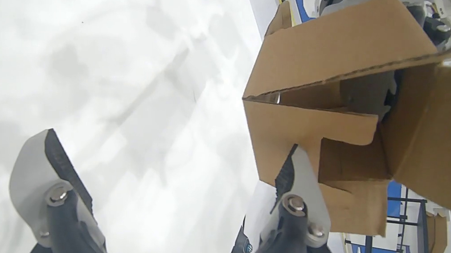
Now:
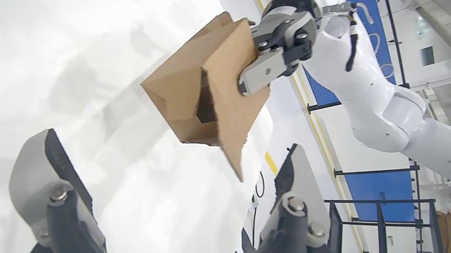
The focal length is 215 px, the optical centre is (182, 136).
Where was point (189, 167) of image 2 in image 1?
[194, 161]
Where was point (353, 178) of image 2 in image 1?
hidden
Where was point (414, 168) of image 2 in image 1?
hidden
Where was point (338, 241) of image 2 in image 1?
hidden
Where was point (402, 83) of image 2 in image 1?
hidden
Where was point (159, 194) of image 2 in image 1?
[161, 189]
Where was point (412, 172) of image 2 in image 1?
hidden
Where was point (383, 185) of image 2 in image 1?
hidden
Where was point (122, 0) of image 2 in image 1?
out of view
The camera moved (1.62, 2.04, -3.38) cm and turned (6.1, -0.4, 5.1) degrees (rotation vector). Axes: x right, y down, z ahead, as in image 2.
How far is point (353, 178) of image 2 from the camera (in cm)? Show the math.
Match in image 1: hidden, so can't triangulate
Depth: about 338.8 cm
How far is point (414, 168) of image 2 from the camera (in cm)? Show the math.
Match in image 1: hidden, so can't triangulate
Depth: about 277.1 cm
